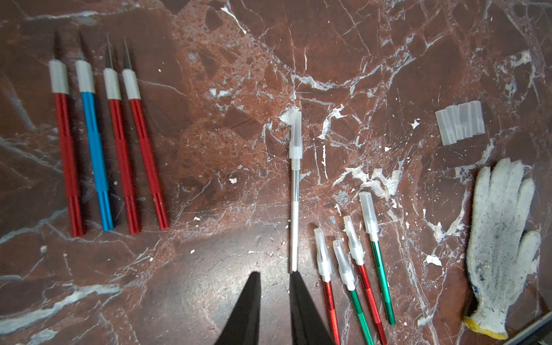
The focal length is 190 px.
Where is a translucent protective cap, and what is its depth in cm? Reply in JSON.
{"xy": [323, 259], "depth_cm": 18.3}
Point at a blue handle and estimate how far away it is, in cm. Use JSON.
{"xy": [95, 141], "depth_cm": 13.8}
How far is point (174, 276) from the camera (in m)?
0.158
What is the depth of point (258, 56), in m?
0.176
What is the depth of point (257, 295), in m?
0.082
